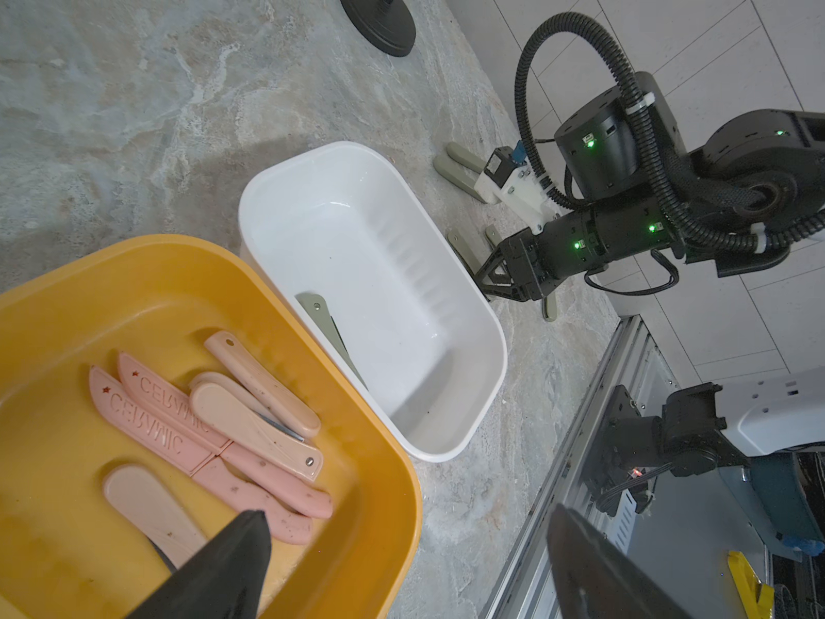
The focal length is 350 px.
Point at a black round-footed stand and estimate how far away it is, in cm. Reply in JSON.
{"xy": [381, 20], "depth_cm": 44.8}
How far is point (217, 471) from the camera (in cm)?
21.8
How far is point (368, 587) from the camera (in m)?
0.22
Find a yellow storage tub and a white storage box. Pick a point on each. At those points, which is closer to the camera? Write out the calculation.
Yellow storage tub: pixel (34, 547), depth ≈ 16.8 cm
White storage box: pixel (340, 233), depth ≈ 33.1 cm
Depths: 16.8 < 33.1
Answer: yellow storage tub
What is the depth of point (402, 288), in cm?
35.7
